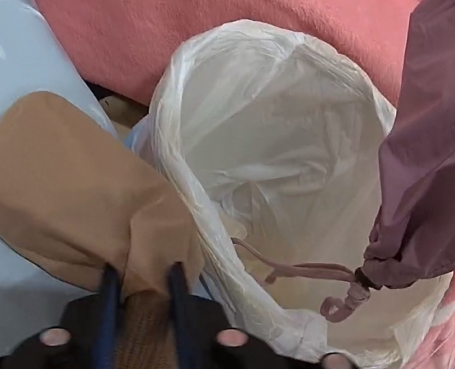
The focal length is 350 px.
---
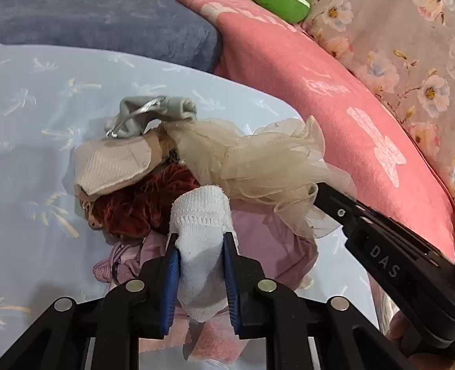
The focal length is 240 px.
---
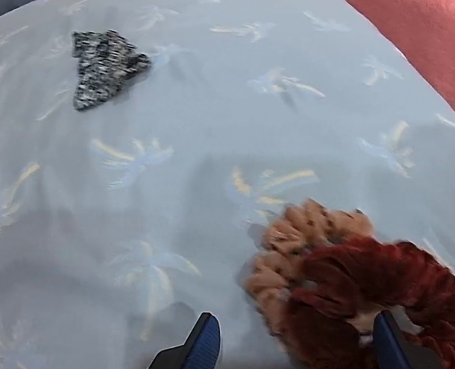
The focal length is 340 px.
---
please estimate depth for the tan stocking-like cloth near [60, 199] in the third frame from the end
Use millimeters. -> 119
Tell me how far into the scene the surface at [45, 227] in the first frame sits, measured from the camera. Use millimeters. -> 115
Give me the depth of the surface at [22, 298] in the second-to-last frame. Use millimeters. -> 113
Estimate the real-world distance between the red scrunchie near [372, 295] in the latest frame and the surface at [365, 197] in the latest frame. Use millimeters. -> 69
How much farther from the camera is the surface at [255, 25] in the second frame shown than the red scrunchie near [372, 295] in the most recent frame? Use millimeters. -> 459
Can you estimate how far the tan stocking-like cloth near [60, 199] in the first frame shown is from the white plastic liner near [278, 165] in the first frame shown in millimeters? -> 293
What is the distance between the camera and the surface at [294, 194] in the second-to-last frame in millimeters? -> 159
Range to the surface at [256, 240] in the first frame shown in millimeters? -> 404
